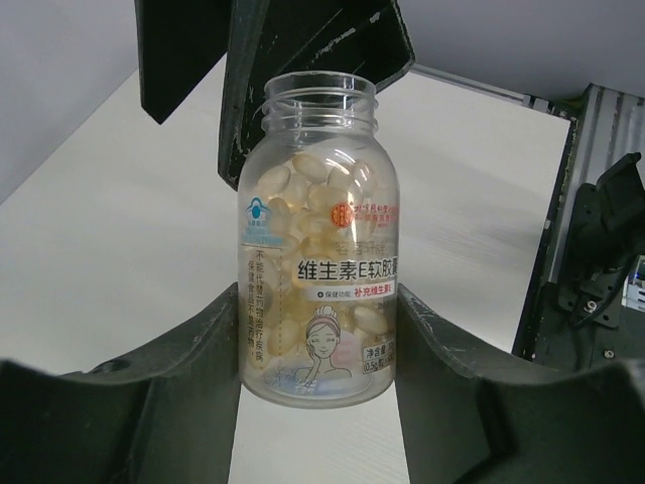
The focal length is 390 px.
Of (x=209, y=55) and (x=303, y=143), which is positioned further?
(x=209, y=55)

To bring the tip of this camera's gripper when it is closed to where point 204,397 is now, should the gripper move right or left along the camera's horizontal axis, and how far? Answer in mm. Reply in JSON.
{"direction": "left", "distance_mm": 25}

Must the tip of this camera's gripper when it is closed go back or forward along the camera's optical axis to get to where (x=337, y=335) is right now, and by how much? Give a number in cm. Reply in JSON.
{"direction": "back", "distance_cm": 4.2}

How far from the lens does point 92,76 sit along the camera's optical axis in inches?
24.28

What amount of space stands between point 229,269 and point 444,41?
53.9 centimetres

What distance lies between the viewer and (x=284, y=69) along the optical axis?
133mm

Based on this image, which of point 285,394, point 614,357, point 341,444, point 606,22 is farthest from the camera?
point 606,22

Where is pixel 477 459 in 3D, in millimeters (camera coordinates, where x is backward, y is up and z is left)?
(-66, -36, -26)

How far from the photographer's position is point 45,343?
0.460 meters

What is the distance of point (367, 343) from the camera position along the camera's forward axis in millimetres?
110

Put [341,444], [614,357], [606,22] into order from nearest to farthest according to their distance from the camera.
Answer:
[341,444]
[614,357]
[606,22]

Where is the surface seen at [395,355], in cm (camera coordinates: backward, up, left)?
(-12.2, -3.4, -2.2)

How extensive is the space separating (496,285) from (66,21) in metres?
0.691

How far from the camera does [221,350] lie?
101 mm

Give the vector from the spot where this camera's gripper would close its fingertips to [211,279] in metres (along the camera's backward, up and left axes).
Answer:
(-0.347, -0.026, 0.143)

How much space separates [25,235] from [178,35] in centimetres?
48.1

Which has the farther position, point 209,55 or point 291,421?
point 291,421

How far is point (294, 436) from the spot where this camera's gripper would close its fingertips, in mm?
322

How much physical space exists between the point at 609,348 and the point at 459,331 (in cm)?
46.6

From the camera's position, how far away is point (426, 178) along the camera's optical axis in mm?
565

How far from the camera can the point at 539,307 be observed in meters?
0.478

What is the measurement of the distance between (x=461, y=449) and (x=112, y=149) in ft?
2.156

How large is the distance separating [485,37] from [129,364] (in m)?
0.745

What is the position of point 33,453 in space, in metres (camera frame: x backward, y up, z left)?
(-0.042, -0.023, 0.032)

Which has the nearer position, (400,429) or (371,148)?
(371,148)

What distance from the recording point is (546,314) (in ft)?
1.536

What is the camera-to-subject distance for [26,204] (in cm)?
55.1
